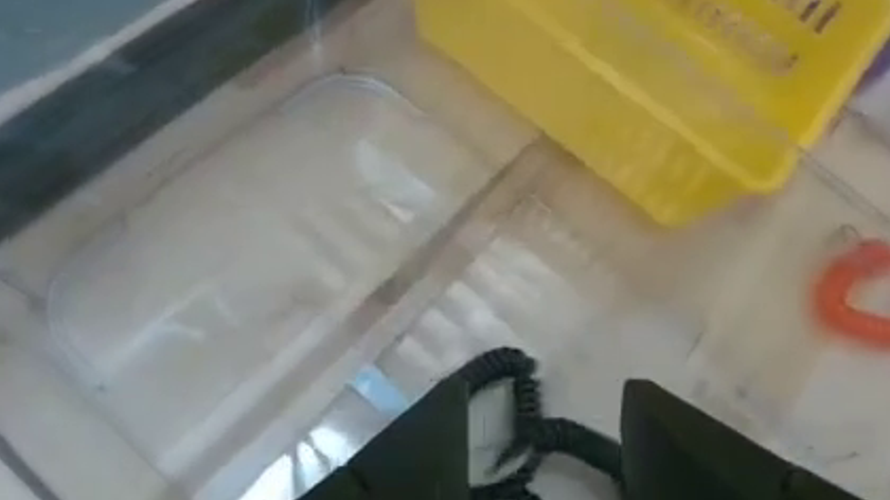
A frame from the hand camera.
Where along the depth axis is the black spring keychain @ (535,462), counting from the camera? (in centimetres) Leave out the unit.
20.6

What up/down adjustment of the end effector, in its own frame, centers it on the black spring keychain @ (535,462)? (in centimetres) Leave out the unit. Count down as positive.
6.2

